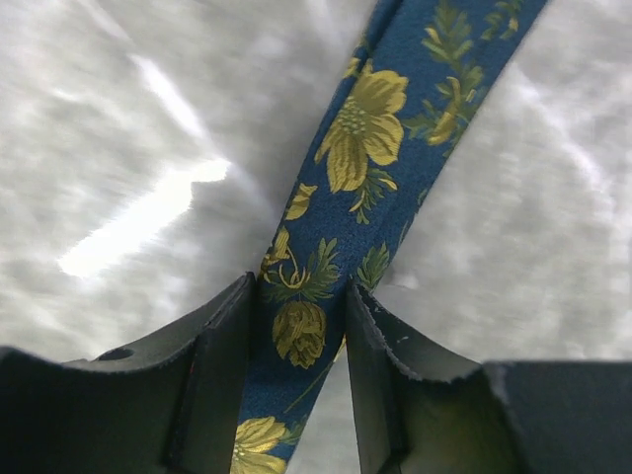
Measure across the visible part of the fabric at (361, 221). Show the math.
Real size ≈ 4.7 cm
Opposite edges: (295, 185), (400, 243)
Size in the image = √((400 − 295)² + (243 − 185)²) = 120 px
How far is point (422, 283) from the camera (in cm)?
16.3
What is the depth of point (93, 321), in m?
0.146
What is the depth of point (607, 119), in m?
0.159
